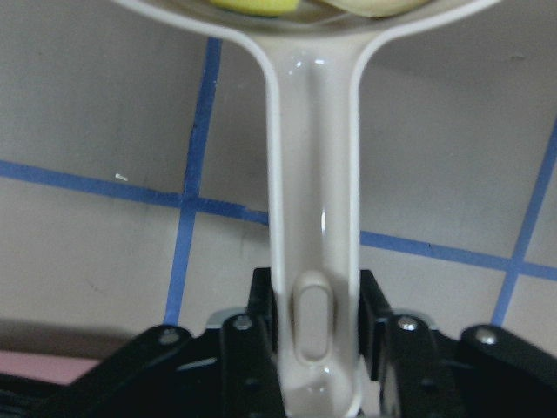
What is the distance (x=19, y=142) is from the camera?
25.0 cm

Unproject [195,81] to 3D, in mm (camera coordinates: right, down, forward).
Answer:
(-55, -80, 256)

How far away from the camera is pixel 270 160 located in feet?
0.473

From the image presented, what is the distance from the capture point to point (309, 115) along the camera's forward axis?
0.148m

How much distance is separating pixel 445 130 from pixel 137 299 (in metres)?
0.234

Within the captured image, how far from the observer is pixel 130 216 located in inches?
10.22

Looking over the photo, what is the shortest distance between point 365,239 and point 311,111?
14.5 cm

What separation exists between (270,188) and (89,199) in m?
0.162

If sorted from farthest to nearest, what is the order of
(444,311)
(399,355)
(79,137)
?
(444,311) > (79,137) > (399,355)

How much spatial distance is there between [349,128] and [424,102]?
0.150 meters

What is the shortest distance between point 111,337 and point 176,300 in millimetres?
48

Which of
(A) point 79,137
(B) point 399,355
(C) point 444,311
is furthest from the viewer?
(C) point 444,311

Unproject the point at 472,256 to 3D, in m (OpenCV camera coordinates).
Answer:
(0.133, 0.034, 0.282)

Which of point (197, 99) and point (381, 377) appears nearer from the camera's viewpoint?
point (381, 377)

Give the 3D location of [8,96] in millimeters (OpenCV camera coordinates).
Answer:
(-169, -69, 247)

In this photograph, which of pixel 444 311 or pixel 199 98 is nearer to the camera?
pixel 199 98

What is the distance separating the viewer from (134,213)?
0.260 m

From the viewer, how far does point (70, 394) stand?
84mm

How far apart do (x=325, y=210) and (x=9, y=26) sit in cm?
23.3

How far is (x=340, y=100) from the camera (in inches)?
5.68

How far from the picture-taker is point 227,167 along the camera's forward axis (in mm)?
262

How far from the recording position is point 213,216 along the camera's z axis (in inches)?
10.37
